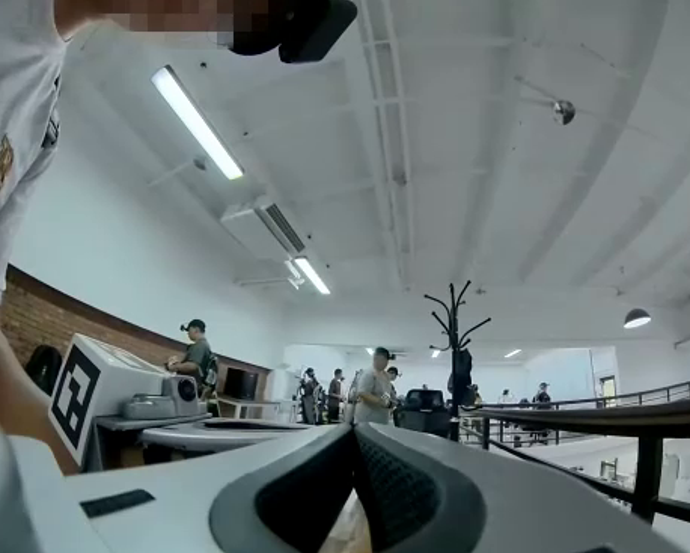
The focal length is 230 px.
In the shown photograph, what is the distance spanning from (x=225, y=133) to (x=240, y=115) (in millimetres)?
329

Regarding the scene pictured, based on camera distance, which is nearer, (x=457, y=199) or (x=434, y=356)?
(x=457, y=199)

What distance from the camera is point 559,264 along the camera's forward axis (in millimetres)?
3840

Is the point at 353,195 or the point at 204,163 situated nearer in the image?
the point at 204,163

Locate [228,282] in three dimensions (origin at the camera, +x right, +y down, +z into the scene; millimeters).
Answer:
(-2364, 74, 4382)

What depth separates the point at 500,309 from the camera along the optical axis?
4785mm

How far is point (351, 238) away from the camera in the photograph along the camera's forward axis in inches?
167.51

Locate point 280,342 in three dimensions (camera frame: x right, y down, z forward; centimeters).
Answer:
(-172.1, 173.6, 578.4)

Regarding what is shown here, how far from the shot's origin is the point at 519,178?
2.797 meters

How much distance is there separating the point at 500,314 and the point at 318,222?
4.594m

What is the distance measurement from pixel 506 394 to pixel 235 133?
23.178 feet

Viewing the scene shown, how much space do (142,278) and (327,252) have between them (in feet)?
10.683

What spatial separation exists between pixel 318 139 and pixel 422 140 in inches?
51.15

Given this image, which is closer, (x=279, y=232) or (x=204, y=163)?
(x=204, y=163)

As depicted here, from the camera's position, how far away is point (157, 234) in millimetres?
3014

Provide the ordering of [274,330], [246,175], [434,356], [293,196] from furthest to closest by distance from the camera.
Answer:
1. [274,330]
2. [434,356]
3. [293,196]
4. [246,175]

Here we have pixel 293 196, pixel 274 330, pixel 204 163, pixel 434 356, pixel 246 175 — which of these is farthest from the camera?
pixel 274 330

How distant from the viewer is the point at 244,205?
2.937 m

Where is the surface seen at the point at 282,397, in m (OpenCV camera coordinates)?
(-1.484, 2.762, 4.739)

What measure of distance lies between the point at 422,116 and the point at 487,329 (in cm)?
453.7

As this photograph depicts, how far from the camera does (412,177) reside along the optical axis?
3.171m

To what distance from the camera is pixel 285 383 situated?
194.94 inches

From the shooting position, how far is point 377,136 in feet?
8.160
